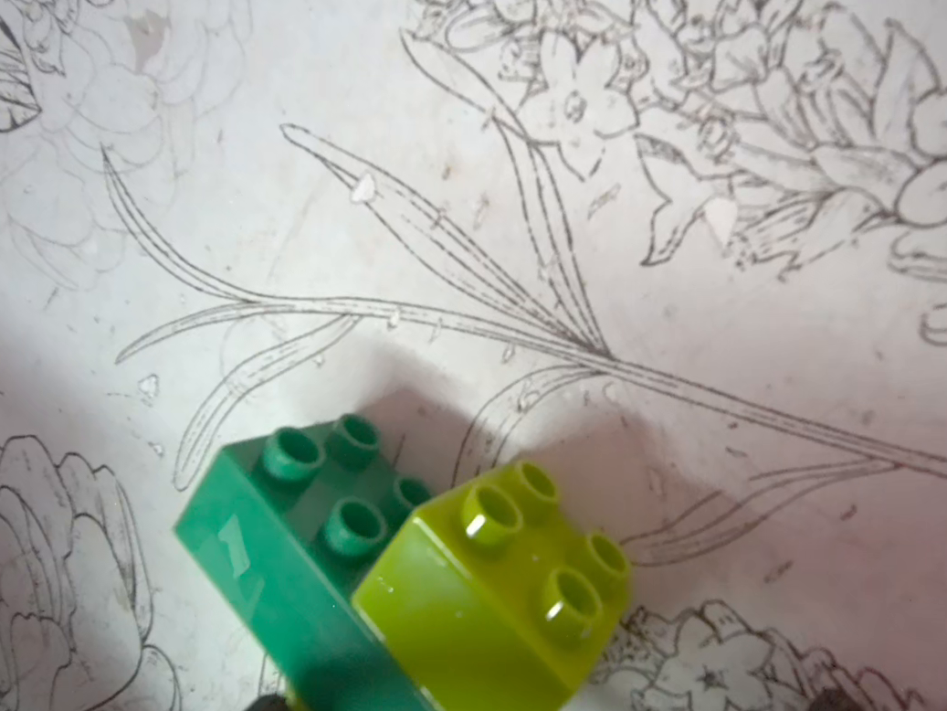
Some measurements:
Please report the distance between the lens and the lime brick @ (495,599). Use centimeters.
about 8.4 centimeters
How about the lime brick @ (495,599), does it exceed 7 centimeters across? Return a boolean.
false
